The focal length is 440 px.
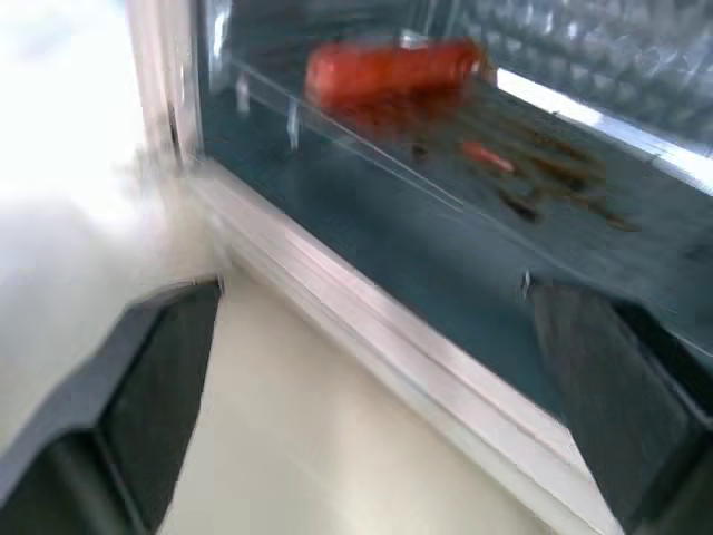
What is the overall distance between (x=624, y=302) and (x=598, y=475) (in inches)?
1.19

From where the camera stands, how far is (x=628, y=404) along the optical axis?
69 mm

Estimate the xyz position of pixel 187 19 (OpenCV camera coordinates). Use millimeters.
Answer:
(-70, -107, 188)

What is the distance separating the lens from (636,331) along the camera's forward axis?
6.8 cm

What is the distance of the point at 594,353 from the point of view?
0.08 meters

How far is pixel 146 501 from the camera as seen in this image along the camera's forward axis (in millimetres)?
66

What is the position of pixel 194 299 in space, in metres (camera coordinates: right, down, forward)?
(-0.031, 0.006, 0.086)

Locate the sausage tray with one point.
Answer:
[535, 180]

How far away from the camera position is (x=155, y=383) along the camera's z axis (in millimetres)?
68

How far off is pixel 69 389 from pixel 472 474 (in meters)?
0.17

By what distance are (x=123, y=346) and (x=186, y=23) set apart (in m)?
0.17

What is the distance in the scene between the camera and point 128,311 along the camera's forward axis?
7.6cm

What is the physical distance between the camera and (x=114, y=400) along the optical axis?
0.193ft

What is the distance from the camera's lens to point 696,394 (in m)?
0.06
